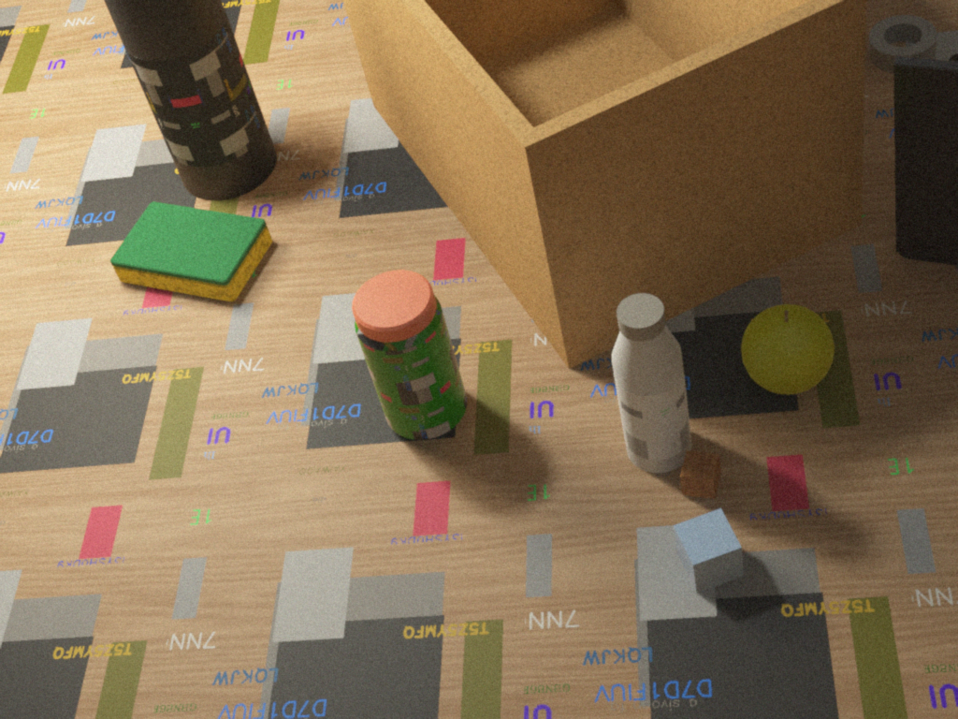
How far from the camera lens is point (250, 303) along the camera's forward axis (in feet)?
4.047

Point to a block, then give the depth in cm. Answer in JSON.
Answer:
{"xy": [708, 550], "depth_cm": 96.3}

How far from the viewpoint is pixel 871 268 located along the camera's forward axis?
1.141 meters

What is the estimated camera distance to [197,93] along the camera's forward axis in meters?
1.238

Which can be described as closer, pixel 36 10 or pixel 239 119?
pixel 239 119

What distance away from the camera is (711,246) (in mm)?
1109

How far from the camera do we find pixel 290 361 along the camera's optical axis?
46.56 inches

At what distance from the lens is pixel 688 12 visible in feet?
4.139

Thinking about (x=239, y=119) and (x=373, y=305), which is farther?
(x=239, y=119)

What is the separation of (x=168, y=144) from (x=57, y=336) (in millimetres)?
192

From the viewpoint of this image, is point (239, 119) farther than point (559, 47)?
No

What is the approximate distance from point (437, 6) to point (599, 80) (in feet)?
0.516

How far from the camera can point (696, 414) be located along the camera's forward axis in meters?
1.079

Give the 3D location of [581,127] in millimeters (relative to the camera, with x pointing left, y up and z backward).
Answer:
(-66, 150, -976)

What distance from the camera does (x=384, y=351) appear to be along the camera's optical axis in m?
1.028

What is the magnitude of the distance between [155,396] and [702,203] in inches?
17.71

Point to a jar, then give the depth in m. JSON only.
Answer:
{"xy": [409, 354], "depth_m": 1.030}

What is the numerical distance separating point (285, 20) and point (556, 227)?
0.579 m

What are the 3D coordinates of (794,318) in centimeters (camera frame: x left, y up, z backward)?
(-21.9, 2.8, -104.4)
